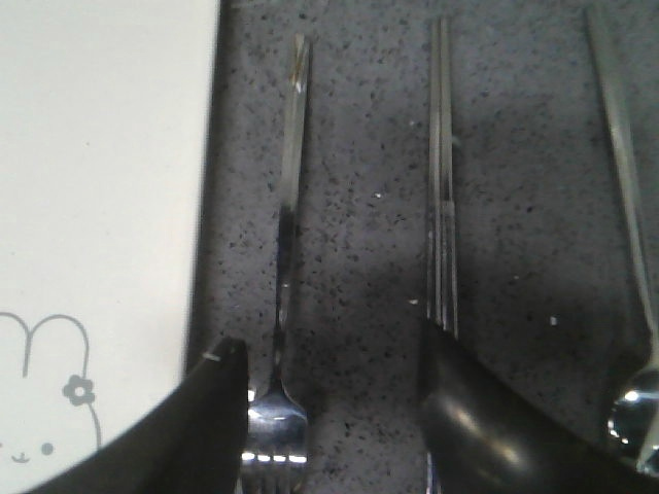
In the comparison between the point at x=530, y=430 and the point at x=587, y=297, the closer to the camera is the point at x=530, y=430.
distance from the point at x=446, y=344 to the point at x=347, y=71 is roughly 0.13 m
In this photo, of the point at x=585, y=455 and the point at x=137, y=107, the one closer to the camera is the point at x=585, y=455.
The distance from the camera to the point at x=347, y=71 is 0.20 m.
